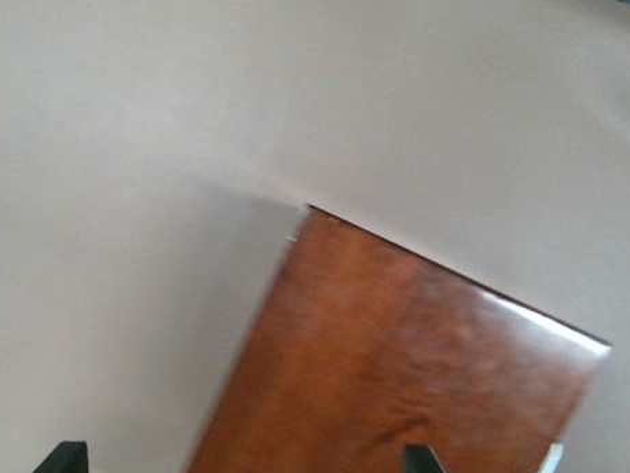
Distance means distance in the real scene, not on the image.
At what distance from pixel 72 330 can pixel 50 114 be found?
26.7 cm

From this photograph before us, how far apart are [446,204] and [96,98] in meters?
0.434

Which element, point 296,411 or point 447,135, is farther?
point 447,135

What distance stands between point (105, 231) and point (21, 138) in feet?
0.512

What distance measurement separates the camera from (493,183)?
629mm

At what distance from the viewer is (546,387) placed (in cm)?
41.9

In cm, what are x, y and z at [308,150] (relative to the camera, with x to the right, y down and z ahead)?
(-0.8, -9.9, 63.2)

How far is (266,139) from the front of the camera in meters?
0.633

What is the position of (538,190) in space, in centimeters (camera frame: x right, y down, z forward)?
(25.3, -5.1, 62.8)

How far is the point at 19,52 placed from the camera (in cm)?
63.8

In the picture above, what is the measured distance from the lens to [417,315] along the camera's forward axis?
41.9 cm

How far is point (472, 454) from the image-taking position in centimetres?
41.9

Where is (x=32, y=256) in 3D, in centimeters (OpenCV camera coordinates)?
(-35.2, 2.5, 63.9)

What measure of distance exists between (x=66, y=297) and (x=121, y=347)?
0.304 ft

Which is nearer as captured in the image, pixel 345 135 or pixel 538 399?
pixel 538 399

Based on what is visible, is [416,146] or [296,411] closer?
[296,411]

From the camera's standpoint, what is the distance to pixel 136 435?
637 mm

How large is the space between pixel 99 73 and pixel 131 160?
0.364ft

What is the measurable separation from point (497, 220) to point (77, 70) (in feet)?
1.734

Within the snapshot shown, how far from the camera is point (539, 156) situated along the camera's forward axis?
628mm

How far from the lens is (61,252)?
0.638m
